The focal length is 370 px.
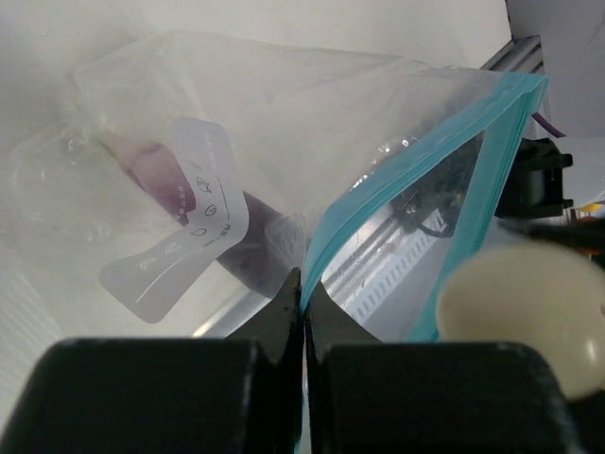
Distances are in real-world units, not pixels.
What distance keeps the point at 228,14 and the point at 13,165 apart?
7.77 inches

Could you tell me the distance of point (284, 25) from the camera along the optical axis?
1.101ft

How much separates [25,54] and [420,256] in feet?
1.494

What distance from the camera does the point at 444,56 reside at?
1.551ft

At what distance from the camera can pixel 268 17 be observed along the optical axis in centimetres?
32.6

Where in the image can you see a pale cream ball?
[524,307]

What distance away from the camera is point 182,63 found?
301 mm

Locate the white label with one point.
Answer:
(221,210)

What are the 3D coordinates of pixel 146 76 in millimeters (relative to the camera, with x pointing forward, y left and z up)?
(286, 124, 120)

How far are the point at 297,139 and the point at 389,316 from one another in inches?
10.41

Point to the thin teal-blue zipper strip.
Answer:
(406, 180)

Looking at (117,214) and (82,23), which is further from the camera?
(117,214)

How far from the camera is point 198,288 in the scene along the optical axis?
0.334 meters

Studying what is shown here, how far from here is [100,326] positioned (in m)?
0.291

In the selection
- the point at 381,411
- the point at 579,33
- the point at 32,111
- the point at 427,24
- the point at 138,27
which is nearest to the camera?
the point at 381,411

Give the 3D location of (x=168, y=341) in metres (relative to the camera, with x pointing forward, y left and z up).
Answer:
(0.035, 0.013, -0.011)

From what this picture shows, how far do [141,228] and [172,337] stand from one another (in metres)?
0.100

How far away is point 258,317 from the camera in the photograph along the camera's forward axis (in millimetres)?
94

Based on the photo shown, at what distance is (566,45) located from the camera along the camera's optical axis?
0.575 m

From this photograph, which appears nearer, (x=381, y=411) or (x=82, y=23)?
(x=381, y=411)
